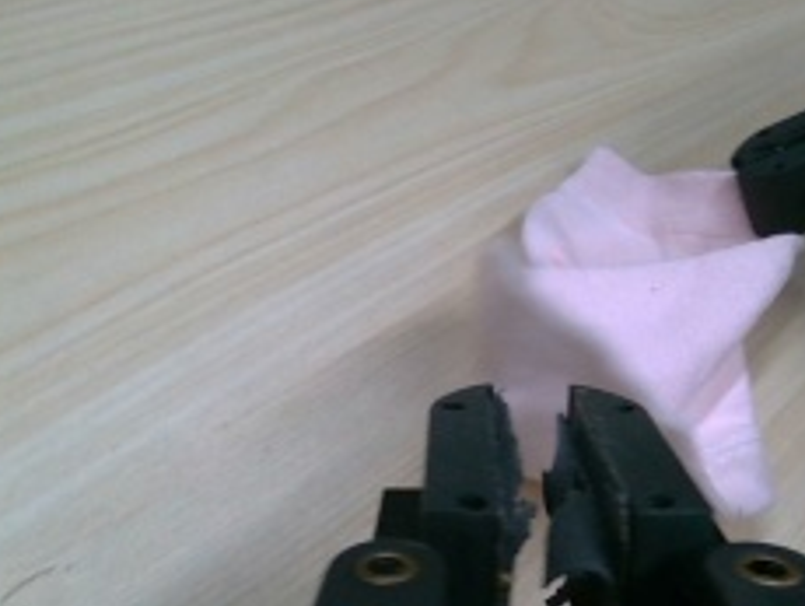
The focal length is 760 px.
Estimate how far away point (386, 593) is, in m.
0.069
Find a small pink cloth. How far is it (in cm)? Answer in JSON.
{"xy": [638, 281], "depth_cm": 18.0}
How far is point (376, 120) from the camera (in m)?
0.221
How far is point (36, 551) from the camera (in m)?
0.134
